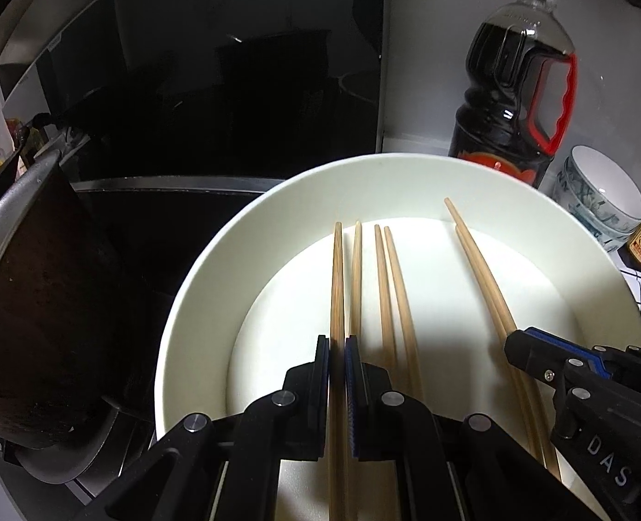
Judging by eye, the chopstick seen at <338, 287> is 7.0 in from the camera.
From the viewpoint of this photo, the point at <218, 395> is 5.5 in away.
A straight line from the chopstick seen at <338, 287> to the point at <218, 42> would be 9.5 in long.
From where the picture was taken, the point at <431, 236> is about 8.4 in away.
Comparing how far the point at <189, 295> and the point at <218, 42> are from the camera, the farther is the point at <218, 42>.
For the point at <259, 313> versus the point at <150, 105>, the deeper object is the point at <150, 105>.
The actual distance between the point at <150, 105> and the point at <189, 295> is close to 11.0 in.
From the lens, the point at <453, 229> is about 8.5 in away.
